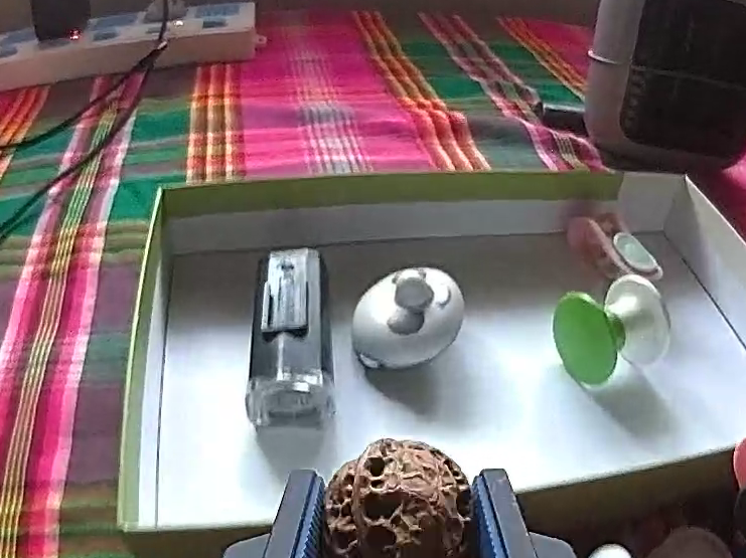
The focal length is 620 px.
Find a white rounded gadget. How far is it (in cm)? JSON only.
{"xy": [410, 316], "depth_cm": 20.6}
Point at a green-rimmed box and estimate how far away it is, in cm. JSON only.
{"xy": [623, 447], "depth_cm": 20.0}
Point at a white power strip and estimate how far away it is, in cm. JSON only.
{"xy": [208, 34], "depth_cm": 38.8}
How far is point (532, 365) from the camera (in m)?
0.223
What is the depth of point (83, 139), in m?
0.320
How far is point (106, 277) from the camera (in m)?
0.237
